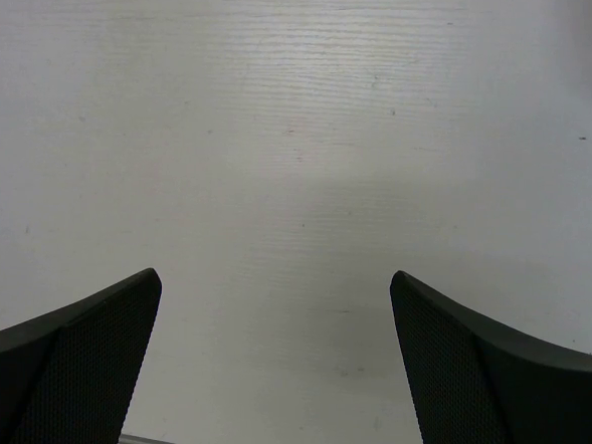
> What depth would a depth sensor at the camera report for the spot at pixel (281,288)? Measure in centimetres.
32.4
> What depth would a depth sensor at the camera report for the spot at pixel (197,87)? Measure in centimetres.
30.8
> What depth would a depth sensor at the camera report for the spot at pixel (114,364)? Measure in centimetres.
10.8
> What depth would a depth sensor at the camera report for the spot at pixel (91,139)? Measure in centimetres.
32.9
> What depth would a depth sensor at the camera report for the spot at pixel (450,89)? Measure in centimetres.
28.2
> What depth would a depth sensor at the camera report for the spot at pixel (15,129)? Measure in centimetres.
33.8
> Estimate the distance that separates the spot at pixel (450,89) and the spot at pixel (281,288). Measure in centimetres.
19.8
> Please tell me the depth of the spot at pixel (478,168) as seen from the camera. Measure in centimetres.
28.7
